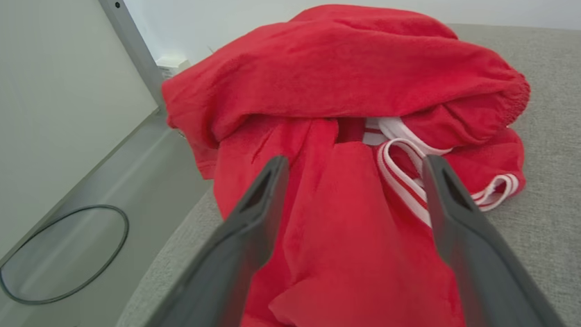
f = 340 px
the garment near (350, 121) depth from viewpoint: 19 cm.
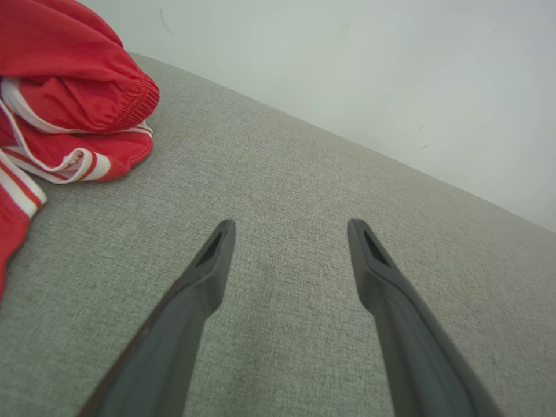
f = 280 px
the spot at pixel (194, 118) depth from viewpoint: 28 cm.
